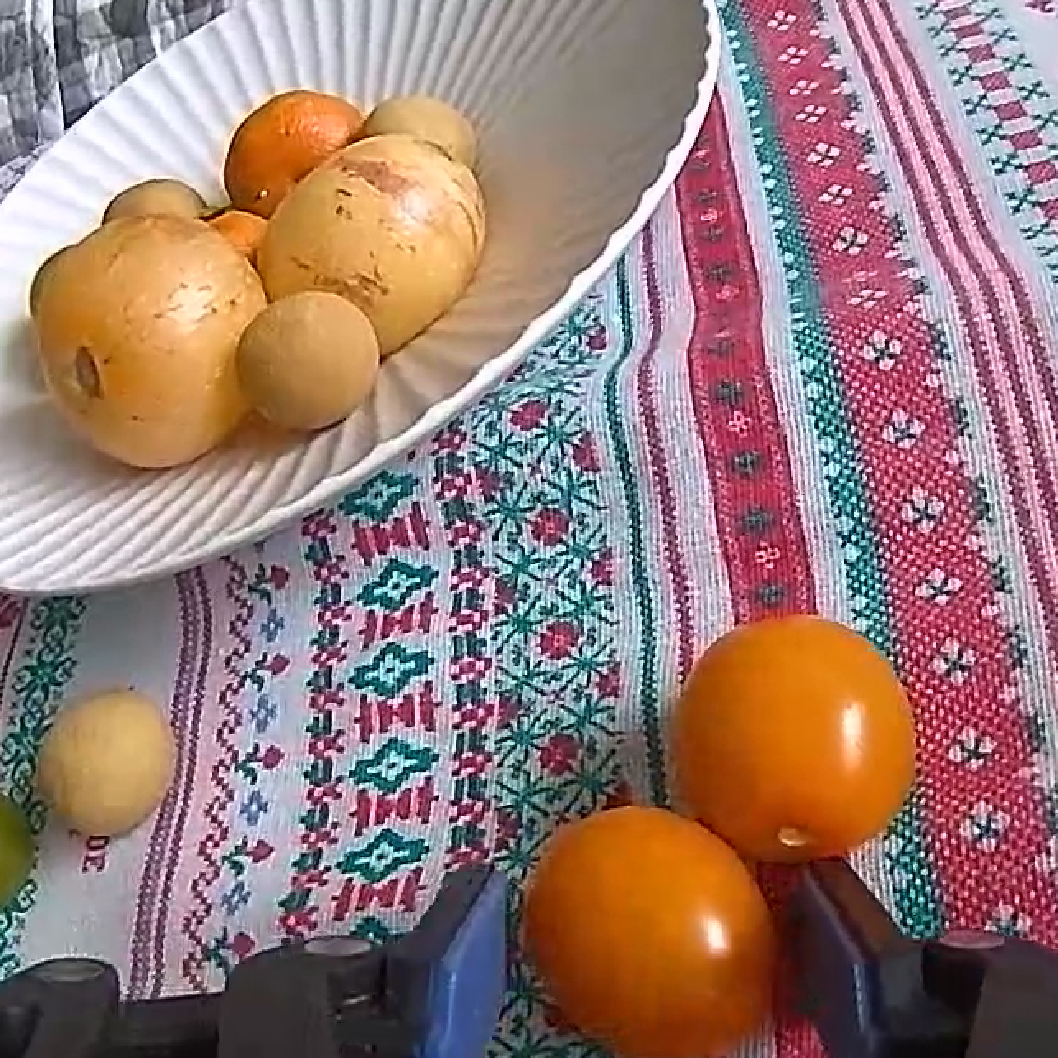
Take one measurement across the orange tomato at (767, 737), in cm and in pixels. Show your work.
Actual span ≈ 3.3 cm
Endpoints: (670, 737), (914, 737)
Apparent span = 914 − 670 = 244 px
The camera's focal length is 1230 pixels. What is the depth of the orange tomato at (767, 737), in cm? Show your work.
Depth = focal length × actual span / apparent span = 1230 × 3.3 / 244 = 16.6 cm
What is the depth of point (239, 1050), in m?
0.077
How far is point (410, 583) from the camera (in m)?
0.222
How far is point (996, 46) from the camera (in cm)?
24.8
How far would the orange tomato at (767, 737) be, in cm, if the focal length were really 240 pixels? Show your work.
Depth = focal length × actual span / apparent span = 240 × 3.3 / 244 = 3.2 cm
